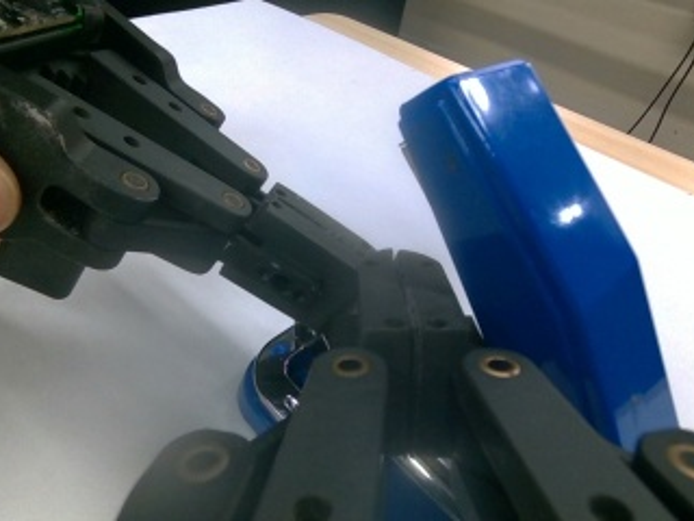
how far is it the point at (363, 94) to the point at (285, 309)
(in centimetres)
23.2

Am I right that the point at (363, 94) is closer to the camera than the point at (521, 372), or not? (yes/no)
No.

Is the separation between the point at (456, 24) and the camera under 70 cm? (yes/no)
No.

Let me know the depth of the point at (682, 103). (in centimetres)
113.6

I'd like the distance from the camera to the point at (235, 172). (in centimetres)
11.9

